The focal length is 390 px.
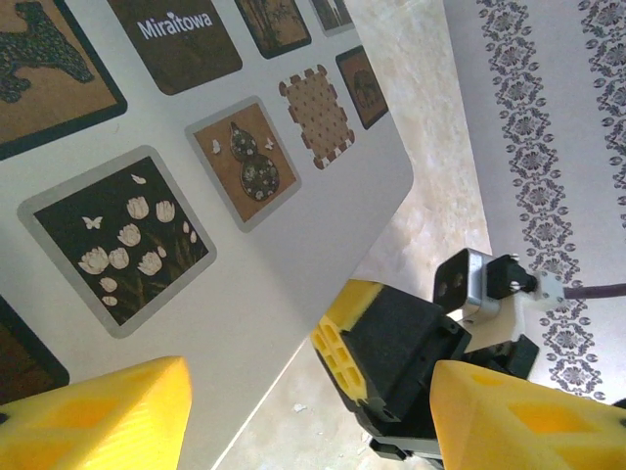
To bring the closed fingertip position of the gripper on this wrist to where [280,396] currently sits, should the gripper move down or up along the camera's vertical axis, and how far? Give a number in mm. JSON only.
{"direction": "down", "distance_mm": 65}

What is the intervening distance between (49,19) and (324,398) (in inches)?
10.03

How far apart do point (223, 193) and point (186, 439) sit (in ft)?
0.23

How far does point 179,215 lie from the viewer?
0.11m

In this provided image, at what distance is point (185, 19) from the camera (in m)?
0.12

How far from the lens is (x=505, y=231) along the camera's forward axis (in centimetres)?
66.5

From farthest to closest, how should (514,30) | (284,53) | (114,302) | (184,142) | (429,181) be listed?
(514,30)
(429,181)
(284,53)
(184,142)
(114,302)

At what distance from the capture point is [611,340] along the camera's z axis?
58.5cm

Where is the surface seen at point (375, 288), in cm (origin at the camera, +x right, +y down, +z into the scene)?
(3.5, 2.6, 19.7)

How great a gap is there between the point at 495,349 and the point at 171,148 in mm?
168

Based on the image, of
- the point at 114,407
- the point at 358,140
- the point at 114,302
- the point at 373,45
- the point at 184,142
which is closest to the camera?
the point at 114,407

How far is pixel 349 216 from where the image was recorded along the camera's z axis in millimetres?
176

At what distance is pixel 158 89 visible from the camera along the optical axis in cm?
11.2

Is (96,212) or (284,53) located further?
(284,53)

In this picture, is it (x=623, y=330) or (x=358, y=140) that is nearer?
(x=358, y=140)

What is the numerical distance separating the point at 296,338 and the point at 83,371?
71 mm

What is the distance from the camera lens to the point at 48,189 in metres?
0.09

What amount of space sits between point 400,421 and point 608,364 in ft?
1.99

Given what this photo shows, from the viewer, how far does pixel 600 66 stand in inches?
22.30

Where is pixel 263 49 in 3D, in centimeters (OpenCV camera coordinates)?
(-1.7, -7.3, 14.8)

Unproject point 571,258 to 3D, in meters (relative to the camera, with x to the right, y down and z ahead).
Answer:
(0.424, 0.032, 0.609)

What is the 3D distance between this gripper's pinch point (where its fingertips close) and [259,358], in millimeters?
35

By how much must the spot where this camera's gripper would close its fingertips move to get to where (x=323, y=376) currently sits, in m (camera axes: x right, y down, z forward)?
(0.011, 0.064, 0.179)

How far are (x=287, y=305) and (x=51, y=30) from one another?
103mm

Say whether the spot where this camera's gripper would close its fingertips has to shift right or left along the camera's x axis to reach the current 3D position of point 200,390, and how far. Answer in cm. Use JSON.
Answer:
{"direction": "left", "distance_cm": 3.0}

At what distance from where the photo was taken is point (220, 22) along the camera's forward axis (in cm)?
13.3

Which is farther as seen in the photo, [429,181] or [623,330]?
[623,330]
